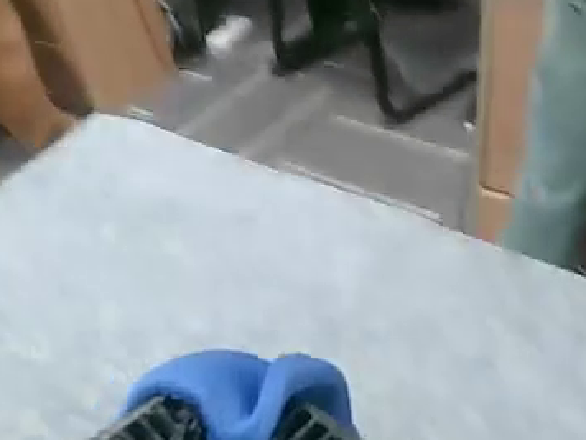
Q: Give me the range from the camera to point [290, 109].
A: 208cm.
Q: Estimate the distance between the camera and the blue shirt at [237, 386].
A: 12cm.
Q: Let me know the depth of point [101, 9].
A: 199cm.
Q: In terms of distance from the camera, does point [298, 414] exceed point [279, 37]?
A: No.
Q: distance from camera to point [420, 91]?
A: 203cm.
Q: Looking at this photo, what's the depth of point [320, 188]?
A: 63cm.
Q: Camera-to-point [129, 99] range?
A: 216cm.
